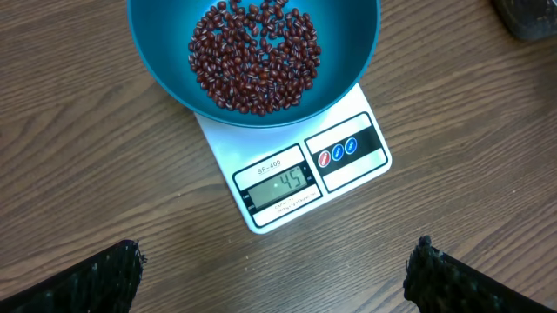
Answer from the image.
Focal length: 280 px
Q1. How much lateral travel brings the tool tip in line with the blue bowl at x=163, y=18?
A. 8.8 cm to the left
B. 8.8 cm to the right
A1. A

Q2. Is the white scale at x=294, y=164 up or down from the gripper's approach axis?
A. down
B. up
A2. A

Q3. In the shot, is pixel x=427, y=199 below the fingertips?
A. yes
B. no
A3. B

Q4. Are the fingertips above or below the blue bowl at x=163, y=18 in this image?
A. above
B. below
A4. B

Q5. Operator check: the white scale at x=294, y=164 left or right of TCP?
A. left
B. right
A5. B

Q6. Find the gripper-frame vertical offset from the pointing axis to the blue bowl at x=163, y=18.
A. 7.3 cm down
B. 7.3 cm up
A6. B

